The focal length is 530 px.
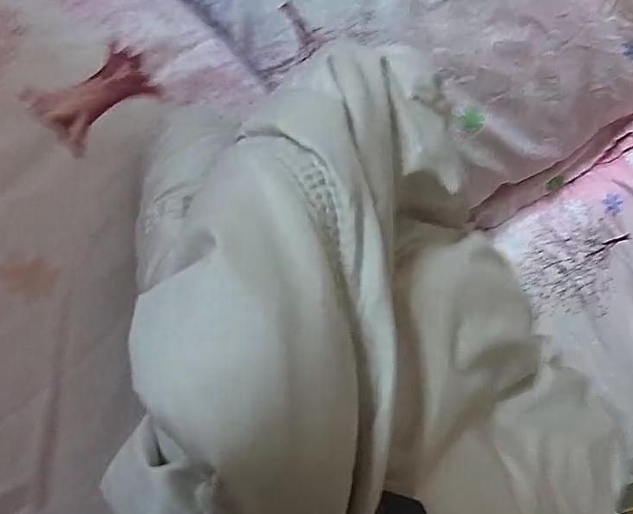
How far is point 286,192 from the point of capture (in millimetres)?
106

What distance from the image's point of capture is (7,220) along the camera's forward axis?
0.520ft

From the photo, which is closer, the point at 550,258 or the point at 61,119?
the point at 61,119

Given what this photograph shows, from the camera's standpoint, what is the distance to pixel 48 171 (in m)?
0.183

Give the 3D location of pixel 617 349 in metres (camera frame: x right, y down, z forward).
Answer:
(0.353, 0.096, 0.544)

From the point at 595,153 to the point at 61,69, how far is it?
0.523 m

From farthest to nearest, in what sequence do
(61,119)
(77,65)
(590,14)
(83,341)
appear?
(590,14) → (77,65) → (61,119) → (83,341)

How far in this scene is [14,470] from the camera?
0.122 meters

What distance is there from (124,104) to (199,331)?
0.196 m

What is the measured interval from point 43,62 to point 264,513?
0.216 meters

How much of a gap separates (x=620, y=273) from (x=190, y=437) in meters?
0.579

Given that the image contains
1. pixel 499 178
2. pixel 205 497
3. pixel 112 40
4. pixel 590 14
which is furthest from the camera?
pixel 499 178

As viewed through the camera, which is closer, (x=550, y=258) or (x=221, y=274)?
(x=221, y=274)

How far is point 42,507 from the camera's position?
12.3 cm

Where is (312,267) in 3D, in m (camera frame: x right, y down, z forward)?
(-0.001, 0.002, 0.095)

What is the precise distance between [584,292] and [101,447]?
52.2 centimetres

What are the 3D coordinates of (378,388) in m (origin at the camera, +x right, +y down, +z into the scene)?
(0.012, 0.025, 0.099)

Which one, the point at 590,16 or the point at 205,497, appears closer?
the point at 205,497

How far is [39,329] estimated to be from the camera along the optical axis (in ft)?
0.496

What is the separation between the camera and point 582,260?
0.521 metres

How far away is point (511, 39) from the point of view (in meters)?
0.401

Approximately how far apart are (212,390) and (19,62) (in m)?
0.192

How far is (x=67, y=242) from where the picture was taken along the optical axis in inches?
6.98
